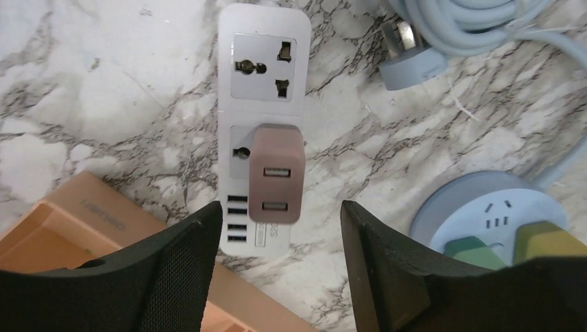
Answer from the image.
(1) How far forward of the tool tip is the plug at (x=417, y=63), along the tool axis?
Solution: 6.5 cm
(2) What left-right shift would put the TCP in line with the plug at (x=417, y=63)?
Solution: 7.3 cm to the right
